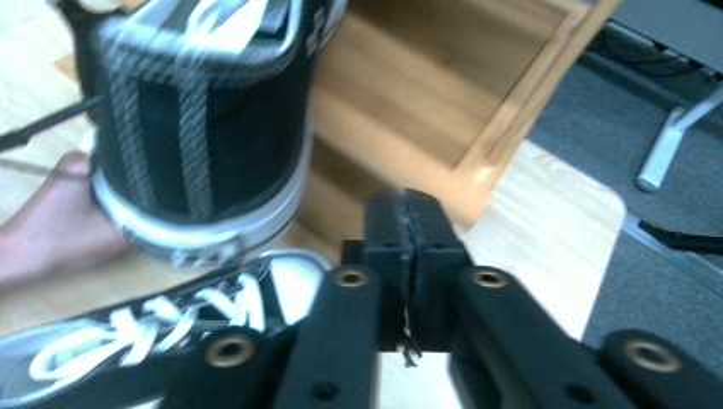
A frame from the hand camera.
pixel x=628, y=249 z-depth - 110.9 cm
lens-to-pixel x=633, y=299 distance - 102.7 cm
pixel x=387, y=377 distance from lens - 30.5 cm
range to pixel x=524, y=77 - 22.4 cm
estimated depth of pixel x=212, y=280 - 26.9 cm
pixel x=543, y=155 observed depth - 45.2 cm
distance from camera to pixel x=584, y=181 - 43.9 cm
